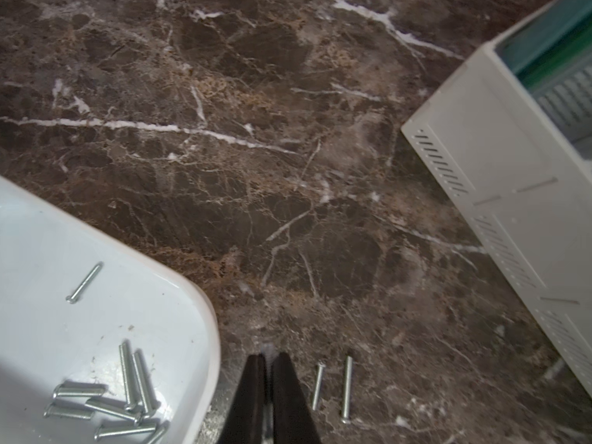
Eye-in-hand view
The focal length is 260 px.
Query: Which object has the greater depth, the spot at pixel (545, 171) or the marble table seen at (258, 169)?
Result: The marble table seen at (258, 169).
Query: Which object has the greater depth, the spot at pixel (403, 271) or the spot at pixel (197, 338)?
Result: The spot at pixel (403, 271).
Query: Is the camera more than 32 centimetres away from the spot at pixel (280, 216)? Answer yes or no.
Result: No.
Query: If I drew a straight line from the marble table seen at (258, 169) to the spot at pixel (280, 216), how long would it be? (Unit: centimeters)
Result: 4.4 centimetres.
